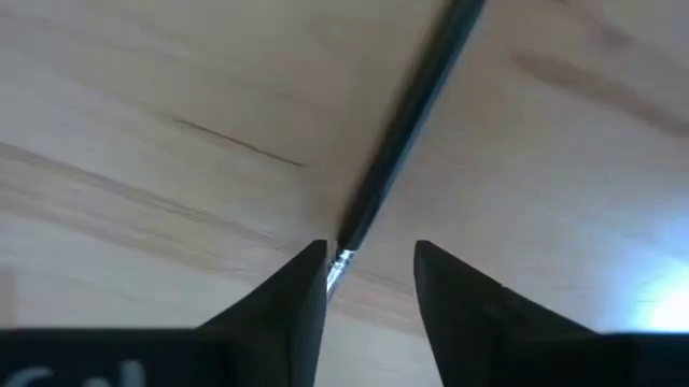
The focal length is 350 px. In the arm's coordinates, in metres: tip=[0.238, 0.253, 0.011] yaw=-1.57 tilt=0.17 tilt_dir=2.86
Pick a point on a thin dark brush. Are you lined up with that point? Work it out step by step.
Thin dark brush: at (415, 108)
Spot straight below the gripper: (374, 228)
Gap right in the picture: about 0.009 m
Gap up in the picture: about 0.043 m
Picture right, in the arm's axes = (cos(yaw), sin(yaw)) = (cos(-1.57), sin(-1.57)) = (0.001, -1.000)
Picture up, in the arm's axes = (-sin(yaw), cos(yaw)) = (1.000, 0.001)
Move = gap right * picture right + gap up * picture up = 0.009 * (0.001, -1.000) + 0.043 * (1.000, 0.001) = (0.043, -0.009) m
Goal = tip + move = (0.238, 0.253) + (0.043, -0.009) = (0.281, 0.244) m
Distance to move = sqrt(0.043^2 + (-0.009)^2) = 0.044 m
Lined up (within 0.02 m)? 0.044 >= 0.02, so no
